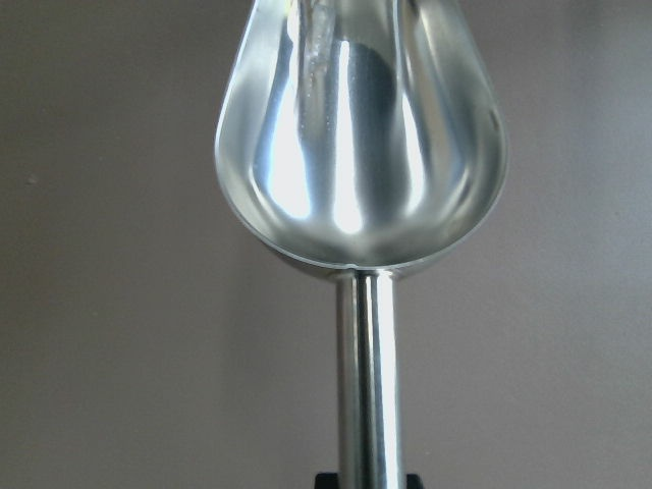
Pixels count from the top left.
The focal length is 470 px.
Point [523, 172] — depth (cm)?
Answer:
33.3 cm
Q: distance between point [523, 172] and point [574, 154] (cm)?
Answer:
4.0 cm
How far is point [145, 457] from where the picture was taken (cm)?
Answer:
31.6 cm
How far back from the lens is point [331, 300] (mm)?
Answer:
324 mm
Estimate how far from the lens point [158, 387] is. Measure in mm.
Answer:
316 mm
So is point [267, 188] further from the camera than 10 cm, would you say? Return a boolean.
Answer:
True
